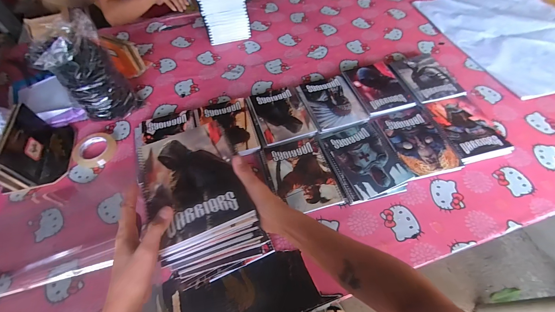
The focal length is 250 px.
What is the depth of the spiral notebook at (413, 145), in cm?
68.6
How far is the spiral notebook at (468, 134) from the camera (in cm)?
70.8
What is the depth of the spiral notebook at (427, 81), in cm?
81.1
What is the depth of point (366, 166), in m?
0.645
